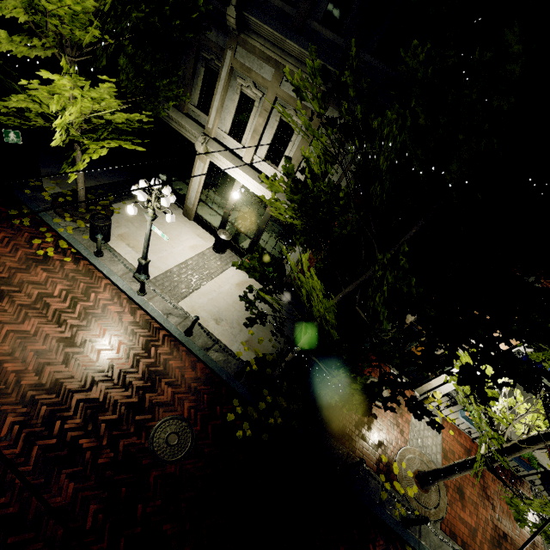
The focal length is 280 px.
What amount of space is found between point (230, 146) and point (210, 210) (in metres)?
2.84

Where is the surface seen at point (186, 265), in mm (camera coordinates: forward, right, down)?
(10258, -3318, -337)

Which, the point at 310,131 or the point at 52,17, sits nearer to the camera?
the point at 310,131

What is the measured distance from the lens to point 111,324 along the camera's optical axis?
781 cm

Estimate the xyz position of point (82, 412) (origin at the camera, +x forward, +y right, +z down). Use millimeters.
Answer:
(6227, -4349, 3104)

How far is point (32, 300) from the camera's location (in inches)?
290

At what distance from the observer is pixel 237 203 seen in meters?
10.7

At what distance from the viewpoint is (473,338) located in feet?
10.9

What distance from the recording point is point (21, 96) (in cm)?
568

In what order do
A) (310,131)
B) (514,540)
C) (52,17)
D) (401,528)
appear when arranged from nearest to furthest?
(310,131) < (52,17) < (401,528) < (514,540)

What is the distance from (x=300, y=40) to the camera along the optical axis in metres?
7.10

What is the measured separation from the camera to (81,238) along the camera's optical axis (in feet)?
30.0

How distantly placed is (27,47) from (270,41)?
5.56 meters

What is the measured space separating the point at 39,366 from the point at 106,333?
151cm

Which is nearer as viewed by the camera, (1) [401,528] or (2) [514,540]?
(1) [401,528]

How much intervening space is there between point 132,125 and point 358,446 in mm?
11366

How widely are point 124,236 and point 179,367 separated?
5317 mm

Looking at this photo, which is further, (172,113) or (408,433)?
(172,113)

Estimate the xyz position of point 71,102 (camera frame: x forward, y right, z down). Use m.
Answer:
(6.11, -4.51, -3.83)

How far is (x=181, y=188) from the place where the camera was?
12203mm

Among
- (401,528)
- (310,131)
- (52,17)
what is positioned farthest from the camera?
(401,528)

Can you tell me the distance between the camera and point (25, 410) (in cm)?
584

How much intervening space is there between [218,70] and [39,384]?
33.3ft
